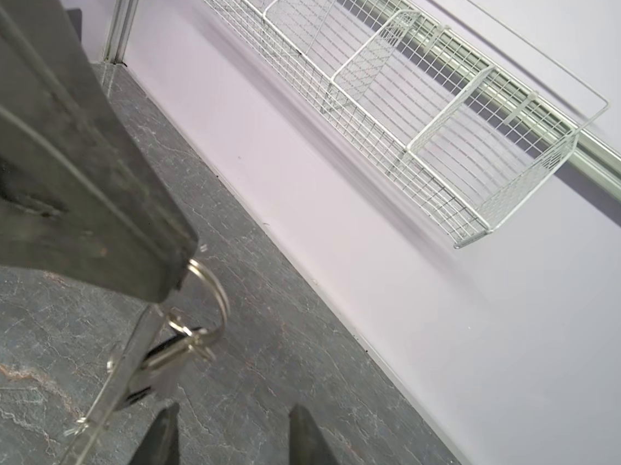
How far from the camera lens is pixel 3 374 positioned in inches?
12.12

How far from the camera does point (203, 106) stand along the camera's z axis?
2.345 ft

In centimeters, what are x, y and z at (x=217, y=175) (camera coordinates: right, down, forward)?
(-18.6, -10.6, 70.5)

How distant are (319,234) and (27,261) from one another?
603 millimetres

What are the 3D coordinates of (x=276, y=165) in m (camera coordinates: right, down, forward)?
(-0.067, -0.117, 0.679)

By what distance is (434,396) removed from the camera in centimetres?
65.7

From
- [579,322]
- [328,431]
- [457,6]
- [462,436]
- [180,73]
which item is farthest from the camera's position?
[180,73]

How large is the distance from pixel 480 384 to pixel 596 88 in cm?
39.4

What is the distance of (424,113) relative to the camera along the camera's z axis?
21.26 inches

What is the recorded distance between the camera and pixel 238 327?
517mm

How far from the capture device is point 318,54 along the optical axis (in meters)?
0.578

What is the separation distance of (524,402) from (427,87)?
1.419 ft

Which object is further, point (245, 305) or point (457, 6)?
point (245, 305)

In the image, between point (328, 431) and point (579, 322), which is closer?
point (328, 431)

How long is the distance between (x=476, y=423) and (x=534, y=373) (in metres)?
0.122

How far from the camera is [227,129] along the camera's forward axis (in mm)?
705

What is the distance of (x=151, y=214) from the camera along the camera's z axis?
0.071 m
